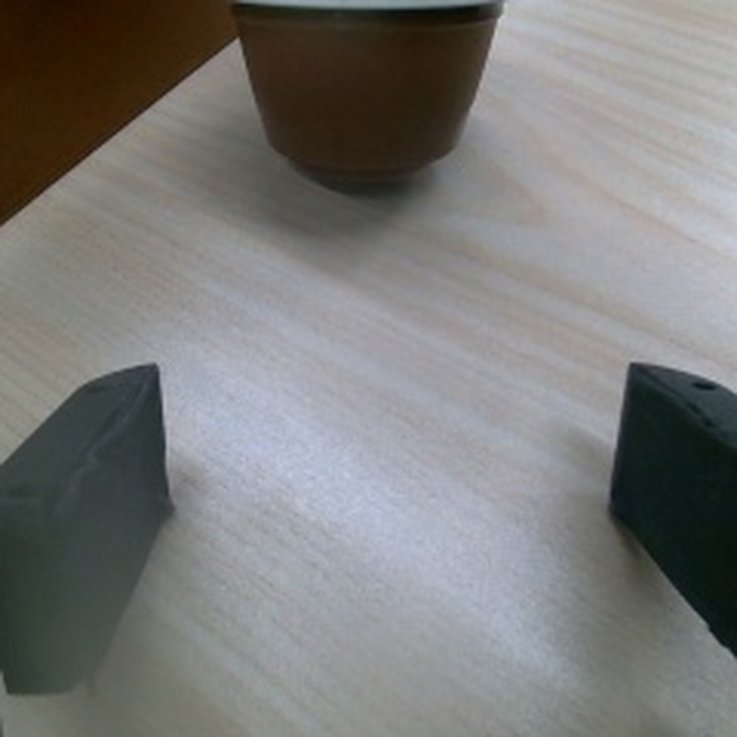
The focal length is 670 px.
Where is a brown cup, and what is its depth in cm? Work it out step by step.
Position in the image: (363, 72)
Opposite edges: (256, 90), (474, 90)
Apparent size = 474 - 256 = 218 px
Physical size: about 3.5 cm
Distance from the camera = focal length * physical size / apparent size = 670 * 3.5 / 218 = 10.8 cm
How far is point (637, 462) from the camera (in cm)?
8.5
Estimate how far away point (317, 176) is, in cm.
13.9
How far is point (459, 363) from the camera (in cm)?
11.7
